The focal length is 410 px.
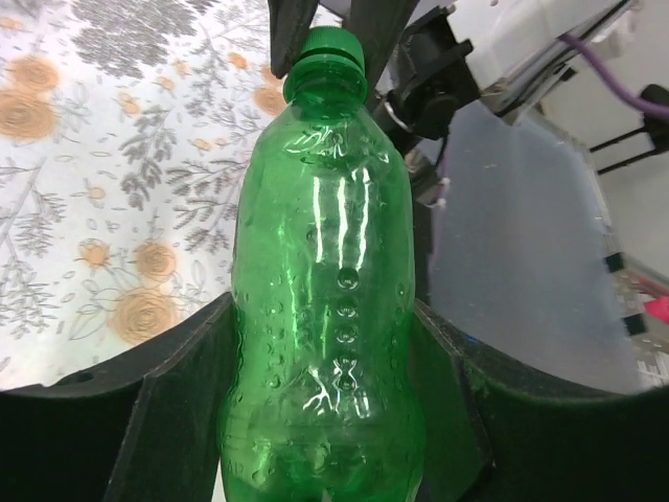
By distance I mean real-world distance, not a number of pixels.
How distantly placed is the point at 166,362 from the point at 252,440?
0.096 ft

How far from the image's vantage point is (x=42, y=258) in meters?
0.255

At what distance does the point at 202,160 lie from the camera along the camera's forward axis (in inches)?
13.71

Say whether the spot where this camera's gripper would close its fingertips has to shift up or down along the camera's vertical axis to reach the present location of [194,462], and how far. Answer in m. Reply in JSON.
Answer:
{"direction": "down", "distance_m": 0.033}

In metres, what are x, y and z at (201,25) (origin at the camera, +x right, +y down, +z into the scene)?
(-0.130, -0.238, 0.422)

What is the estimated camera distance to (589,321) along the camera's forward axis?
55.7 cm

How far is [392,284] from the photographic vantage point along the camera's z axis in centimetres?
11.1

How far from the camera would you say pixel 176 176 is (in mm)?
329

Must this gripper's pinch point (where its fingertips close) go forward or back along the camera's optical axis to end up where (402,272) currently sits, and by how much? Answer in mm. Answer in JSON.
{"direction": "back", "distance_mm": 35}

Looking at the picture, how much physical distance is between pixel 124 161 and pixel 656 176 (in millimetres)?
2792

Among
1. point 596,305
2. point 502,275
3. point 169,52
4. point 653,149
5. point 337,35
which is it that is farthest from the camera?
point 653,149

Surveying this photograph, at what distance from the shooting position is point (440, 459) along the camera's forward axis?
101mm

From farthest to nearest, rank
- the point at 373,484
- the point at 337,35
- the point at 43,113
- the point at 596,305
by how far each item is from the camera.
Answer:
1. the point at 596,305
2. the point at 43,113
3. the point at 337,35
4. the point at 373,484

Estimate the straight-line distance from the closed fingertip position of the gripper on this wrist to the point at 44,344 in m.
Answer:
0.187

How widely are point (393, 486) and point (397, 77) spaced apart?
35.5 cm

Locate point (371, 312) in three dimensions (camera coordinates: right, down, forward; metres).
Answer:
(0.012, 0.015, 0.105)

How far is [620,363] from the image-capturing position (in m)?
0.553

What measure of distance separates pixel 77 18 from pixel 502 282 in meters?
0.507

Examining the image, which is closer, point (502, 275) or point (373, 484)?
point (373, 484)

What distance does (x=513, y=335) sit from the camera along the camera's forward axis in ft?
1.506

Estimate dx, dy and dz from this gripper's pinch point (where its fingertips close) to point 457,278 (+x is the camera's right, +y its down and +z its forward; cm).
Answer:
(14.6, 0.8, 30.1)

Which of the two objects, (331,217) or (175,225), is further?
(175,225)

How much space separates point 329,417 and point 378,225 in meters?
0.050

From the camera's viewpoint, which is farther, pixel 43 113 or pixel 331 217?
pixel 43 113

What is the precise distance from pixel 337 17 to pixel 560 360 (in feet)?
1.748

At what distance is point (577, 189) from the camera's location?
73.2cm

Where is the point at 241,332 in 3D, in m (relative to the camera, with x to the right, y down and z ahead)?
(-0.023, 0.021, 0.113)
